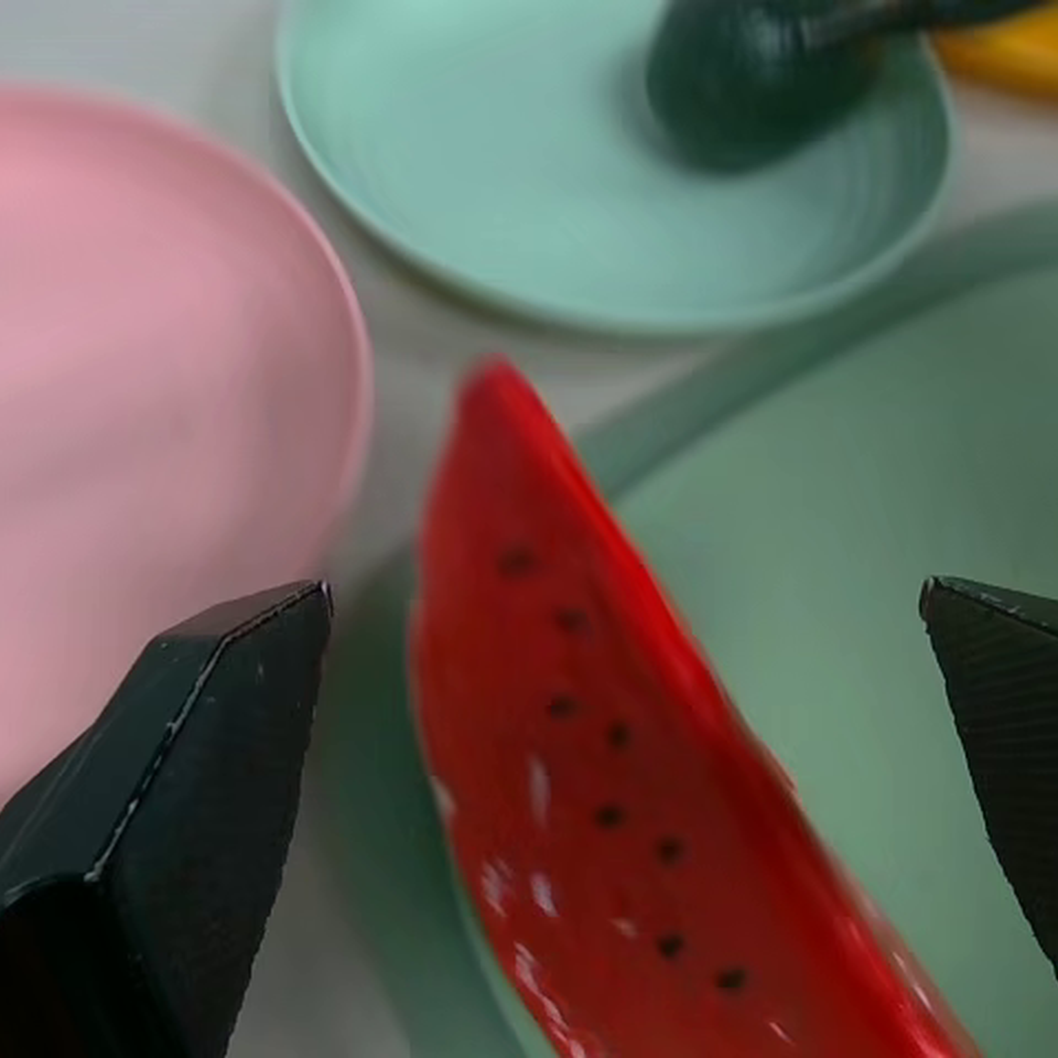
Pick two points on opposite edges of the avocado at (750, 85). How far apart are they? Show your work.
True size ≈ 6.2 cm
Edge pixels: (646, 85), (869, 85)
Size in the image = 869 − 646 = 223 px
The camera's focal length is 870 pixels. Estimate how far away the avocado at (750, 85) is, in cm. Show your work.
Distance = focal length × true size / size in the image = 870 × 6.2 / 223 = 24.2 cm
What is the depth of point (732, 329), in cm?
22.9
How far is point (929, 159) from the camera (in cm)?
25.2
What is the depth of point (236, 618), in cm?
8.1
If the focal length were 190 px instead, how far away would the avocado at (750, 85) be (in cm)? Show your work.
Distance = focal length × true size / size in the image = 190 × 6.2 / 223 = 5.3 cm
